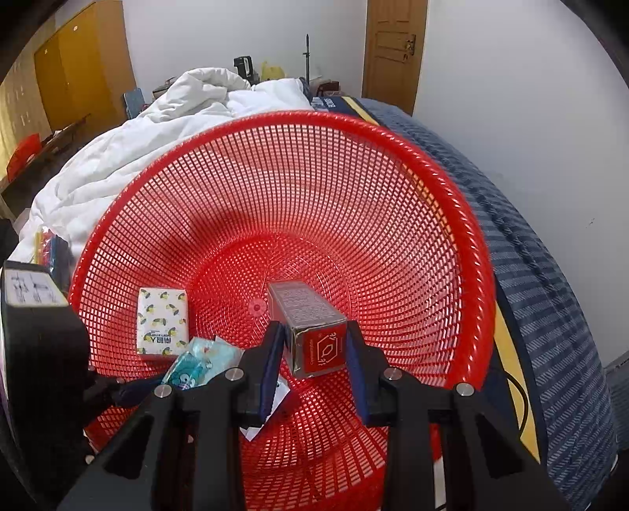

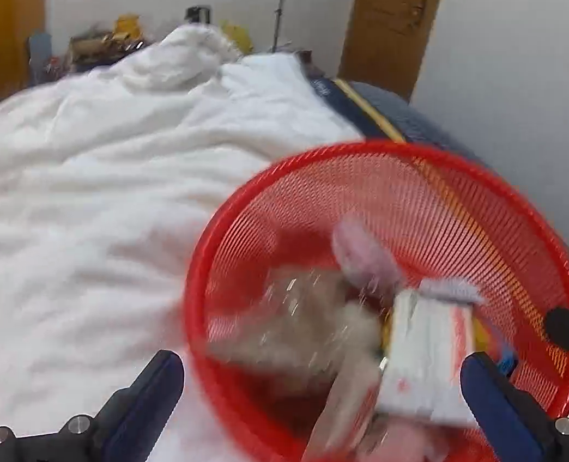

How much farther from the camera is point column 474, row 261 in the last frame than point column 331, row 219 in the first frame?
3.4 inches.
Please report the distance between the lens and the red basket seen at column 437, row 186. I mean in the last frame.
Approx. 13.2 inches.
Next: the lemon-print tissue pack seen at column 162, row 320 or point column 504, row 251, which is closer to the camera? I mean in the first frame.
The lemon-print tissue pack seen at column 162, row 320.
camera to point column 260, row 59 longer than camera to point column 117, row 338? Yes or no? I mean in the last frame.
Yes.
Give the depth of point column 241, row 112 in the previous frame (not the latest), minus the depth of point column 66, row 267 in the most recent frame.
11.5 inches.
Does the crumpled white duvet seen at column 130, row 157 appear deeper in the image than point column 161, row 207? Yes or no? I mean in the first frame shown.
Yes.
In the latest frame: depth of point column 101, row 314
Approx. 9.0 inches.
